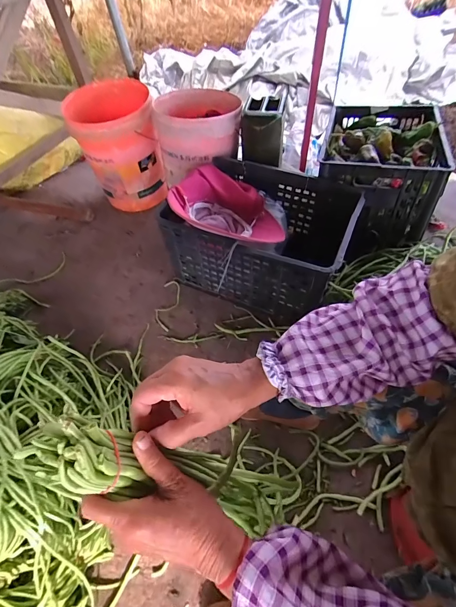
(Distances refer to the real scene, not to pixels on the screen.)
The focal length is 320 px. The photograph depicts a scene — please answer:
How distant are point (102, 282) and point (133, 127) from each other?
0.515 metres

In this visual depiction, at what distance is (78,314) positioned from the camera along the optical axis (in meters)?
1.001

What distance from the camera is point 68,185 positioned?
1492mm

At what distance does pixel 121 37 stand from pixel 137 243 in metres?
1.186

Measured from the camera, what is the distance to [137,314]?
1.001m

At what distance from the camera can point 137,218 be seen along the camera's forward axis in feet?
4.180

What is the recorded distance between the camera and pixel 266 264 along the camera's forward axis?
2.555 ft

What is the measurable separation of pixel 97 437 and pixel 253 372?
14.6 cm

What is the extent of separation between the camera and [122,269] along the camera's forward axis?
3.704ft

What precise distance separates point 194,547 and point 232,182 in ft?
2.963

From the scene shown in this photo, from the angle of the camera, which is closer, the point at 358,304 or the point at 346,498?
the point at 358,304

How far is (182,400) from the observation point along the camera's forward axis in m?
0.282

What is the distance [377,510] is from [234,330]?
527 mm

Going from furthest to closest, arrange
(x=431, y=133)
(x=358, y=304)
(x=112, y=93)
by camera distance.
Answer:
(x=112, y=93) > (x=431, y=133) > (x=358, y=304)

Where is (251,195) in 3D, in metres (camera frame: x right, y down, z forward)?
(0.070, -0.325, 0.956)

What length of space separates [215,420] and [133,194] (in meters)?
1.122

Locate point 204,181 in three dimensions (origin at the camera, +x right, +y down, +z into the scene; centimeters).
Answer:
(-7.1, -36.4, 94.5)

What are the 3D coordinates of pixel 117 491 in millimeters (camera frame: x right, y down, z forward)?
(-92, 158, 265)

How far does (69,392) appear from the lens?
0.734m

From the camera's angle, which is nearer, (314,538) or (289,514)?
(314,538)

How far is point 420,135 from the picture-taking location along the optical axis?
1053 mm

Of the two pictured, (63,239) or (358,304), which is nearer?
(358,304)

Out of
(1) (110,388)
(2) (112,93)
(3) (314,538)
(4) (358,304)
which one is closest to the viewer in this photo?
(3) (314,538)
